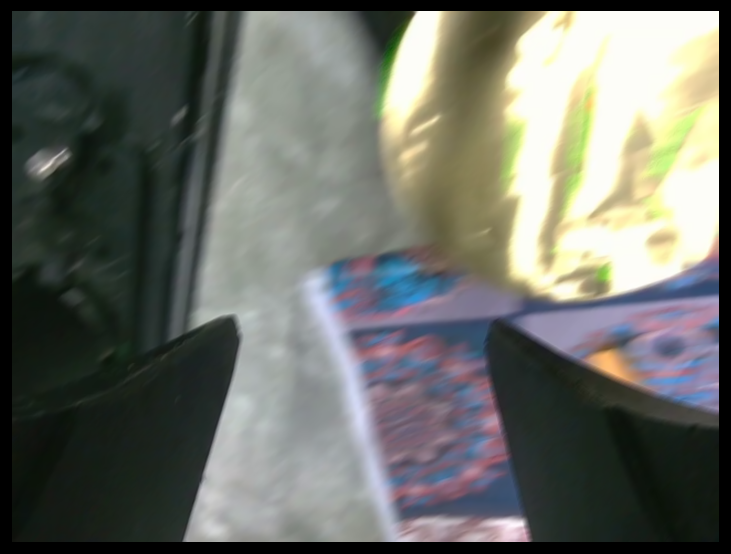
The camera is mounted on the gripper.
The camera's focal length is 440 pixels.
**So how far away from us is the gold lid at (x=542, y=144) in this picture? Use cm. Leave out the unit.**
9.3

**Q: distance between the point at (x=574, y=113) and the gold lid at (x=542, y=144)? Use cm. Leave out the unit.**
0.9

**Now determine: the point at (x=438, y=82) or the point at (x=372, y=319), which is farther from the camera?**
point at (x=372, y=319)

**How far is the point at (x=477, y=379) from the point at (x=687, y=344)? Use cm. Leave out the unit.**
8.5

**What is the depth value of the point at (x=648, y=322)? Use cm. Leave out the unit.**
17.2

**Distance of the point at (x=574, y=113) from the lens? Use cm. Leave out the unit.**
9.0

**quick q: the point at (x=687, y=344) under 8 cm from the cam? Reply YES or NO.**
NO

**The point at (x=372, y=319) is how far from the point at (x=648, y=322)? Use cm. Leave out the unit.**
11.1

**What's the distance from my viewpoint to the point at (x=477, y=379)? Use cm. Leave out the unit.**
19.6

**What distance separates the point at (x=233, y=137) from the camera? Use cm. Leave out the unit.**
17.4

